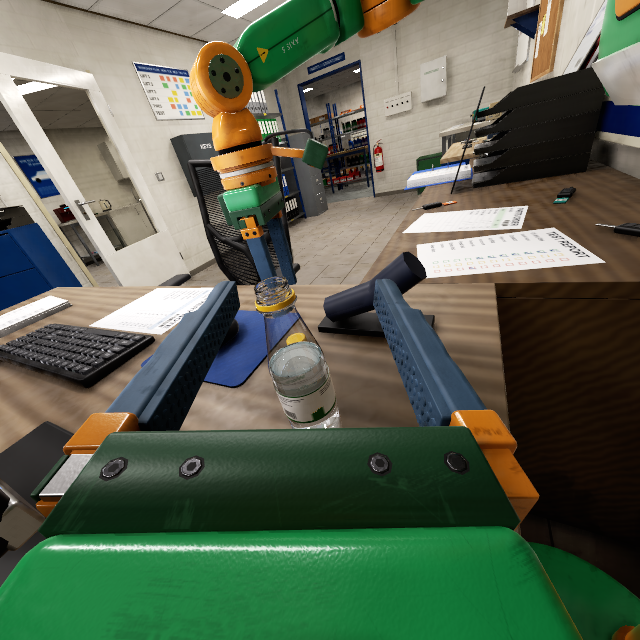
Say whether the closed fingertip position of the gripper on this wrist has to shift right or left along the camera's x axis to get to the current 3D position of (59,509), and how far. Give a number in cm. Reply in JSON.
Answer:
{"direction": "left", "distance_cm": 3.7}

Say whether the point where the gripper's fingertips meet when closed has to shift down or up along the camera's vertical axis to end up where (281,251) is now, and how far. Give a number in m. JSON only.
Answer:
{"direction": "up", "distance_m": 0.082}

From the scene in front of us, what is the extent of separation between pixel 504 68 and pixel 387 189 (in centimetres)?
219.9

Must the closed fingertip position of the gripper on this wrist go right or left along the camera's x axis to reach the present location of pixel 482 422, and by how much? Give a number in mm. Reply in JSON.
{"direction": "right", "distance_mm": 51}

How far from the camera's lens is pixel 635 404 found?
506mm

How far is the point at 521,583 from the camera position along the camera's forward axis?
0.04 meters

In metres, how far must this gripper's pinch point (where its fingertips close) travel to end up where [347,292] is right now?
0.25

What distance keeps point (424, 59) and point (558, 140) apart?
4666 millimetres

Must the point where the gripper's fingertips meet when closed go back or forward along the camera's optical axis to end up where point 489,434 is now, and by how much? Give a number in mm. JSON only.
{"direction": "back", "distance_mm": 97}

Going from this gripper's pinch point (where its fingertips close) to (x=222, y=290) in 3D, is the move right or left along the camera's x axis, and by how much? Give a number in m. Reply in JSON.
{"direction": "left", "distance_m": 0.044}

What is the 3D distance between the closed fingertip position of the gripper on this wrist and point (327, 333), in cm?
28.0

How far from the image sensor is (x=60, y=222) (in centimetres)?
564.7

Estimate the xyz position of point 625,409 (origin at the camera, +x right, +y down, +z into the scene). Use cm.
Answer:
(56.8, 16.6, 51.9)

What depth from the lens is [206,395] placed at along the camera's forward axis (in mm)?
379

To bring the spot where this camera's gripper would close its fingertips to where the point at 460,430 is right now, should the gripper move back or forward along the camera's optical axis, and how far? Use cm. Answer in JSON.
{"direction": "back", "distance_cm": 10.6}

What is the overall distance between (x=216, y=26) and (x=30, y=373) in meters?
4.57

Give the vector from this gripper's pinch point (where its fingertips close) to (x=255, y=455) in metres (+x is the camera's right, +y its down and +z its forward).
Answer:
(-0.005, 0.044, -0.110)

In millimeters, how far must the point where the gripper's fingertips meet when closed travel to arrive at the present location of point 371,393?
194

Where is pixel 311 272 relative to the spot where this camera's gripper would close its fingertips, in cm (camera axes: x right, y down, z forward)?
(-7.7, -45.8, 261.5)

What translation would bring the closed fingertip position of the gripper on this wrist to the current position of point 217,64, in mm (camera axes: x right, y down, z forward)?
(-83, -211, 81)
